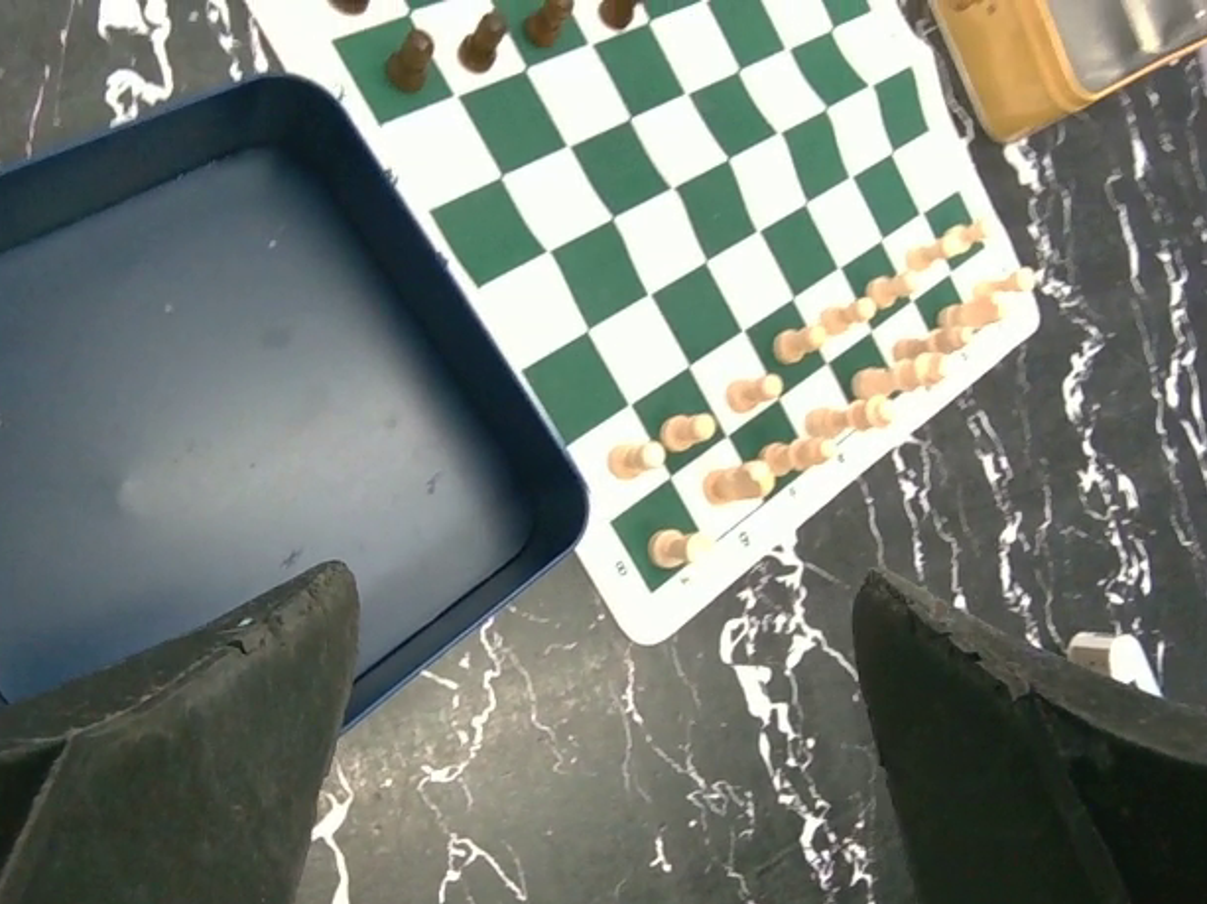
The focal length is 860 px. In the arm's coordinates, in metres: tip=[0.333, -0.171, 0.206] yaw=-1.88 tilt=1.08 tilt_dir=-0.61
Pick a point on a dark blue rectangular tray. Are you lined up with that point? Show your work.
Dark blue rectangular tray: at (160, 388)
Going straight down, the gripper lands at: (365, 584)
Offset right in the picture ~ -0.073 m
Offset up in the picture ~ 0.067 m
Picture right, in the arm's axes = (cos(yaw), sin(yaw)) = (cos(-1.88), sin(-1.88)) = (-0.304, -0.953)
Picture up, in the arm's axes = (-sin(yaw), cos(yaw)) = (0.953, -0.304)
Move = offset right * picture right + offset up * picture up = -0.073 * (-0.304, -0.953) + 0.067 * (0.953, -0.304) = (0.086, 0.049) m
Goal = tip + move = (0.333, -0.171) + (0.086, 0.049) = (0.419, -0.122) m
Length of the move = sqrt(0.086**2 + 0.049**2) = 0.099 m
Lined up (within 0.02 m)? 0.099 >= 0.02, so no
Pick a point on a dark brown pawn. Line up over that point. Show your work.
Dark brown pawn: at (477, 48)
Going straight down, the gripper lands at: (365, 584)
Offset right in the picture ~ 0.033 m
Offset up in the picture ~ 0.217 m
Picture right, in the arm's axes = (cos(yaw), sin(yaw)) = (cos(-1.88), sin(-1.88)) = (-0.304, -0.953)
Picture up, in the arm's axes = (-sin(yaw), cos(yaw)) = (0.953, -0.304)
Move = offset right * picture right + offset up * picture up = 0.033 * (-0.304, -0.953) + 0.217 * (0.953, -0.304) = (0.197, -0.097) m
Goal = tip + move = (0.333, -0.171) + (0.197, -0.097) = (0.530, -0.268) m
Length of the move = sqrt(0.197**2 + (-0.097)**2) = 0.220 m
Lined up before the move (within 0.02 m)? 0.220 >= 0.02, so no
